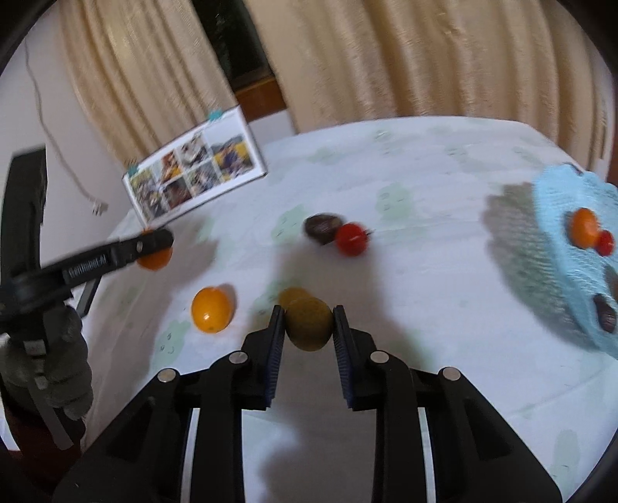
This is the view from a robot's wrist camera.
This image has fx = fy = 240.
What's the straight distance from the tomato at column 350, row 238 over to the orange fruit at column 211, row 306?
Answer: That's roughly 13.0 cm.
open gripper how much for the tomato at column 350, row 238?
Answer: I'd put it at 2.9 cm.
